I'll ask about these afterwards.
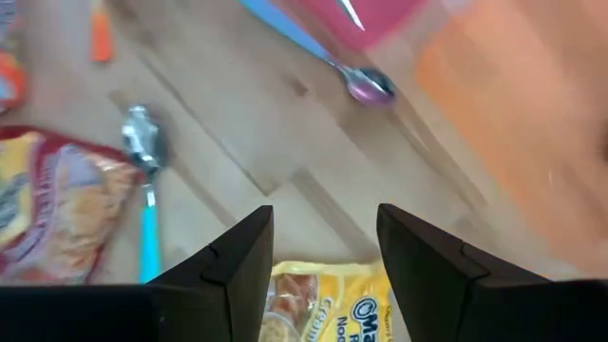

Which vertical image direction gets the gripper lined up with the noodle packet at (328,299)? Down.
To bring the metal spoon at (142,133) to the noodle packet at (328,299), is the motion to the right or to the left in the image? Right.
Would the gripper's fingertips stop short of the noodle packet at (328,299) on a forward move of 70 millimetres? Yes.
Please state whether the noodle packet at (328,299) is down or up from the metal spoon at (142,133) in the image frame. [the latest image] Down.
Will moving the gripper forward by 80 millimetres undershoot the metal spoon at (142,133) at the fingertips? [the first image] Yes.
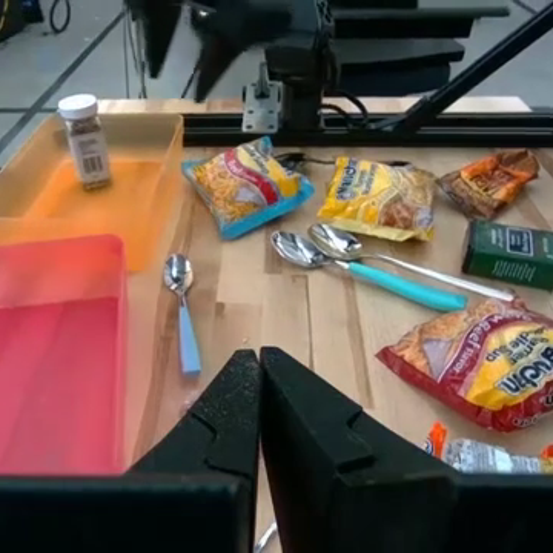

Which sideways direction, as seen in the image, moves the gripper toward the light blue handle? Right.
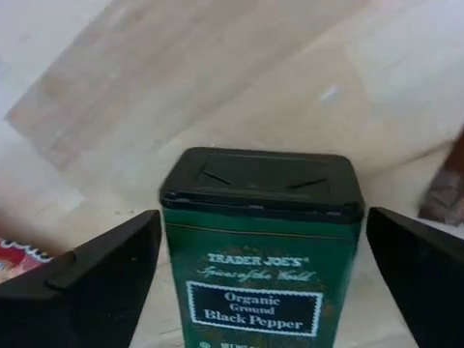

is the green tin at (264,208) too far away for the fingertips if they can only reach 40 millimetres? No.
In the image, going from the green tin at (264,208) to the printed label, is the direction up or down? Down.
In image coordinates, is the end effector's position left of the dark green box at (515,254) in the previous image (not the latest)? Yes.
